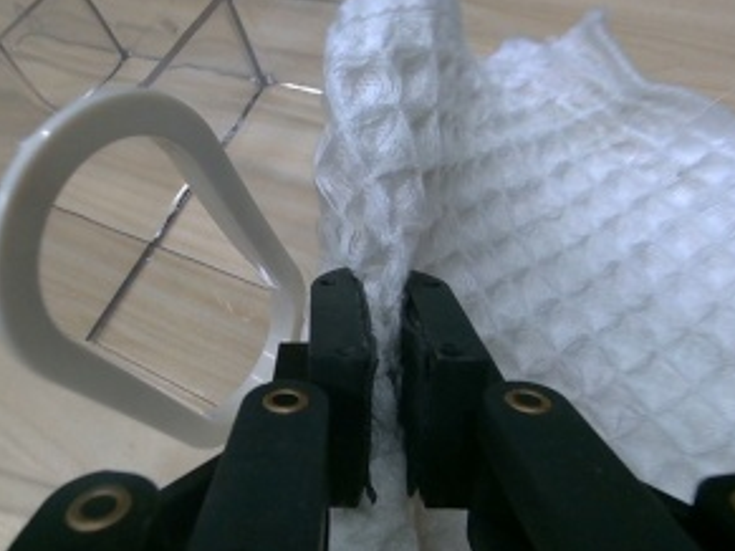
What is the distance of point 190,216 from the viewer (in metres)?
0.196

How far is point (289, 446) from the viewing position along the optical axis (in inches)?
2.41

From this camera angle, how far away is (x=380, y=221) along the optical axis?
101 millimetres

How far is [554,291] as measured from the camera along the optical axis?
0.487 feet

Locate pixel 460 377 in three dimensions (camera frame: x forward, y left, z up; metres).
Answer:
(0.074, -0.012, -0.014)

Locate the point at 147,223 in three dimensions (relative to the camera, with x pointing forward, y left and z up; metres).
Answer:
(0.198, 0.082, 0.019)

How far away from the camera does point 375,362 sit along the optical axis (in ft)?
0.267

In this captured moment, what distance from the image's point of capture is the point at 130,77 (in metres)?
0.238

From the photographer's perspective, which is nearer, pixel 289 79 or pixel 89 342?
pixel 89 342

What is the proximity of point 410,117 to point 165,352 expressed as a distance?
11.2cm

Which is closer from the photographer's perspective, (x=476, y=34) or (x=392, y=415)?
(x=392, y=415)

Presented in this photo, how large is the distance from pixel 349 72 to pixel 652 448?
0.098 meters

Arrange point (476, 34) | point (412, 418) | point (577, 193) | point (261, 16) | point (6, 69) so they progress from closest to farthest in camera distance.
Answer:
point (412, 418)
point (577, 193)
point (476, 34)
point (261, 16)
point (6, 69)

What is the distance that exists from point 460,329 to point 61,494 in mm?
55

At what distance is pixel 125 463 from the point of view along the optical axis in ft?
0.523

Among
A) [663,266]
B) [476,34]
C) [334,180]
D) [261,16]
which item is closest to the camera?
[334,180]

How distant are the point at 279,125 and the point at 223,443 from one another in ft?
0.386

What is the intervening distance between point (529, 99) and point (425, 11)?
2.64 inches

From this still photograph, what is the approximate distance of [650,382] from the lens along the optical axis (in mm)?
125

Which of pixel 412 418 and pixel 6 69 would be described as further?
pixel 6 69

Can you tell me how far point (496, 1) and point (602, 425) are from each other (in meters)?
0.166

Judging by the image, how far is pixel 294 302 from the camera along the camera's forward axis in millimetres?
174

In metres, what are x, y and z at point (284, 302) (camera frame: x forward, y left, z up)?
(0.173, 0.027, -0.008)
